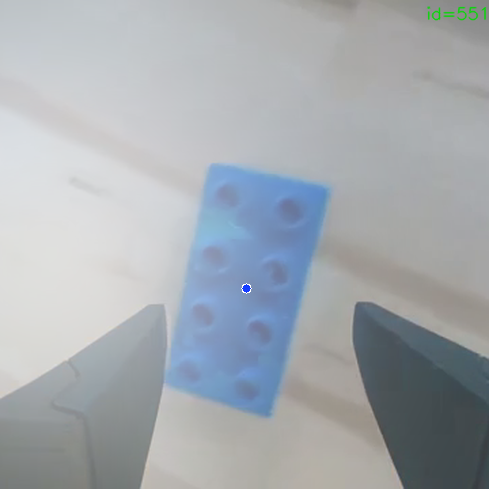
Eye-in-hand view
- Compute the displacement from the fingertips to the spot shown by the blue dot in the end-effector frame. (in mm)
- 4 mm left, 4 mm up, 10 mm forward
